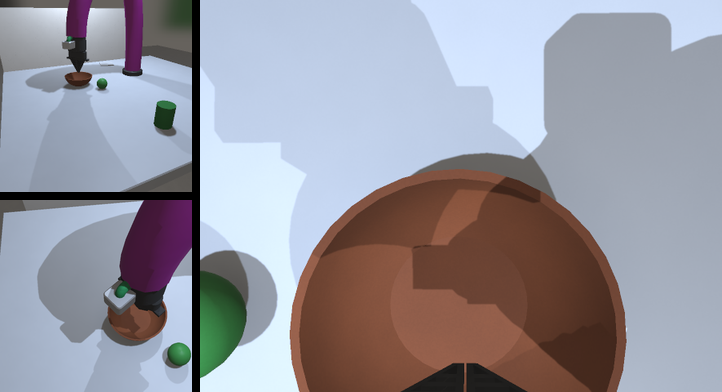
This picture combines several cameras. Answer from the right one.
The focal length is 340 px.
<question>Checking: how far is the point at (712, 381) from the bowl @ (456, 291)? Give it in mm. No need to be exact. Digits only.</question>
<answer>112</answer>
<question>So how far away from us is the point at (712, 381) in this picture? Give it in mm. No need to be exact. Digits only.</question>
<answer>142</answer>
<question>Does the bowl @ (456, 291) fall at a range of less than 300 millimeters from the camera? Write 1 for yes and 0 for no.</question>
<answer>1</answer>
